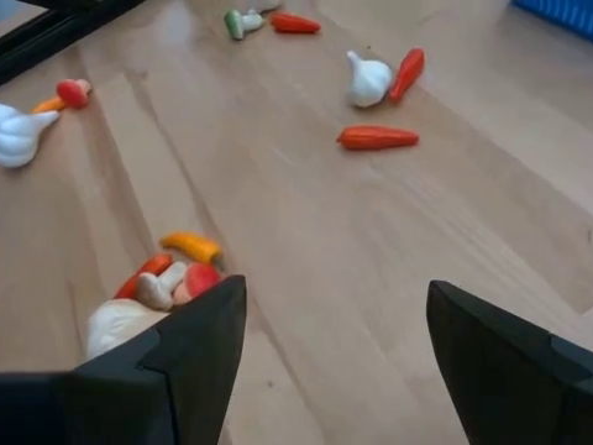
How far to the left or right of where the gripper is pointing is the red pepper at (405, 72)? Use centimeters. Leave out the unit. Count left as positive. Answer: -6.8
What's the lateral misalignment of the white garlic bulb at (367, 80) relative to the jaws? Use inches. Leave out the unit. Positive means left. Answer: -1.5
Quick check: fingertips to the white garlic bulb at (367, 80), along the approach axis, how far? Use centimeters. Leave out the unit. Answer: 21.4
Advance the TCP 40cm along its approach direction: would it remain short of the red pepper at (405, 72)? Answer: Nope
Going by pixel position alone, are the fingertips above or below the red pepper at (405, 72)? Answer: Below
